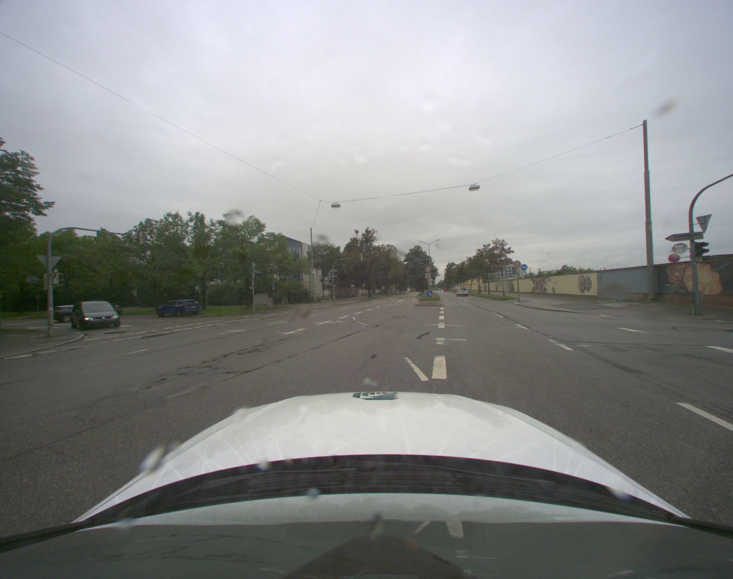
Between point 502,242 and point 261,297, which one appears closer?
point 502,242

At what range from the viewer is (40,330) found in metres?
17.0

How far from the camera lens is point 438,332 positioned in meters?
9.40

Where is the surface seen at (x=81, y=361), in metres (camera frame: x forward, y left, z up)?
(7.56, 7.99, -2.00)

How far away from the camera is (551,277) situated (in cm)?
3259

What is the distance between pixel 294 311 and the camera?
2563 cm

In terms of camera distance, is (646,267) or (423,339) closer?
(423,339)

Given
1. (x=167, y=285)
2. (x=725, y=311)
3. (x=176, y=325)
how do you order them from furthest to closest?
(x=167, y=285), (x=176, y=325), (x=725, y=311)

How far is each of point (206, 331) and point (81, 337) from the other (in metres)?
6.23

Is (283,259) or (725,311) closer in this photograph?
(725,311)

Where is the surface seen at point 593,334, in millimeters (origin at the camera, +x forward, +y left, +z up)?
(8288, -6714, -1382)

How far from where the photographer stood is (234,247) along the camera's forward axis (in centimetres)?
3089

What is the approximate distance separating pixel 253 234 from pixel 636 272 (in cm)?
3174

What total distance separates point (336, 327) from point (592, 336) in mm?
8807

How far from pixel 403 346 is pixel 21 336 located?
65.2 ft

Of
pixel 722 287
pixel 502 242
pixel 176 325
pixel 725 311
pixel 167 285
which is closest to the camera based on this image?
pixel 725 311

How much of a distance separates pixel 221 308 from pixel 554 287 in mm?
40362

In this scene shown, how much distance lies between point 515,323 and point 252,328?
11813mm

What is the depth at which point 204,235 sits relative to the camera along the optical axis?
28225mm

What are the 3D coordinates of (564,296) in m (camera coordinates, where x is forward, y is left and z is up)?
(27.27, -19.13, -0.86)

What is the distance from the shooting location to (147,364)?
6733 millimetres

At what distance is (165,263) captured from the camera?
28.2 metres

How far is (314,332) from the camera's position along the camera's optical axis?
1058 cm
